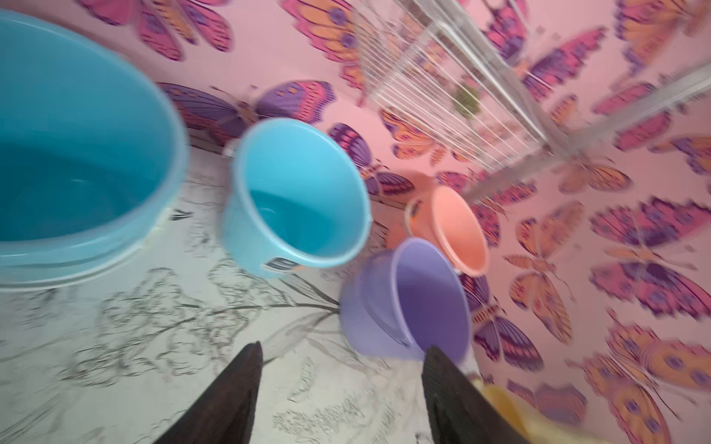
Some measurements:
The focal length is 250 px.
Out of point column 404, row 282 and point column 194, row 196, closest to the camera is point column 194, row 196.
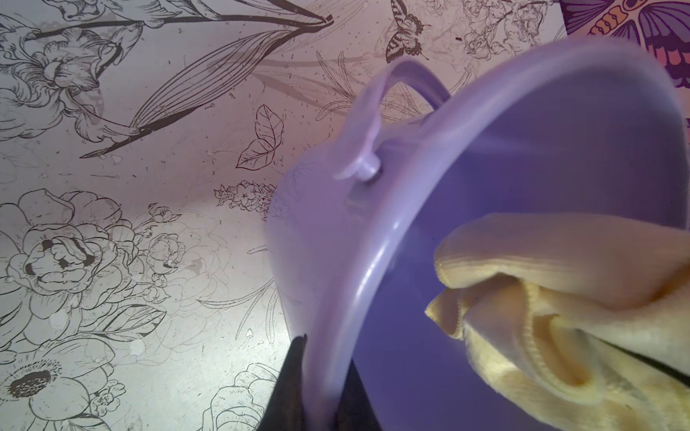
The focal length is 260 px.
Out of point column 284, row 368 and point column 509, row 273, closest to the camera is point column 284, row 368.
